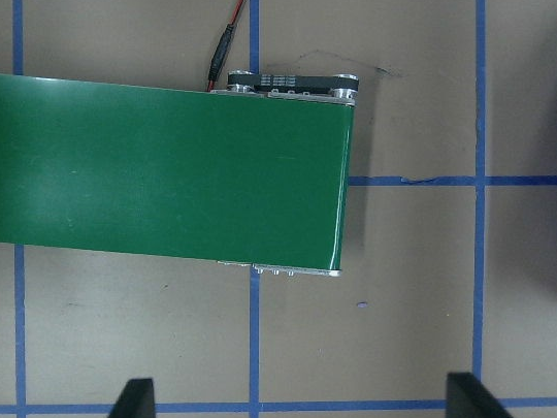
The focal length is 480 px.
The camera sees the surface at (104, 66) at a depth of 484 millimetres.
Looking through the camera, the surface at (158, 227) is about 428 millimetres away.
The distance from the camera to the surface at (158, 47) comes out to 486 millimetres.
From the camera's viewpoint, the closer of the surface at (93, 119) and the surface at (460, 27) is the surface at (93, 119).
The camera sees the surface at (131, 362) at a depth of 497 millimetres.
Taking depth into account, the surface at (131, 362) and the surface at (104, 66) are 309 millimetres apart.
